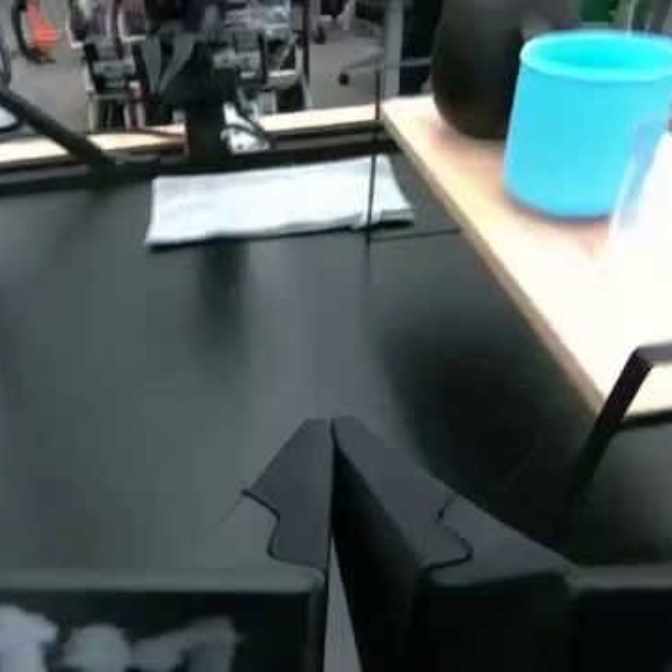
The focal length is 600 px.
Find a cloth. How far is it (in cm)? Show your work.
Pixel: (295, 198)
Opposite edges: (152, 214), (399, 189)
Span in the image = sqrt((399 - 152)^2 + (214 - 189)^2) = 248 px
Real span ≈ 29.7 cm
Depth = focal length * real span / span in the image = 600 * 29.7 / 248 = 71.9 cm
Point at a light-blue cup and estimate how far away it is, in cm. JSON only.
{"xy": [583, 120], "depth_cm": 33.4}
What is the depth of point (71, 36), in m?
2.239
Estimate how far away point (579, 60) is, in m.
0.372
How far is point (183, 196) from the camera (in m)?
0.749
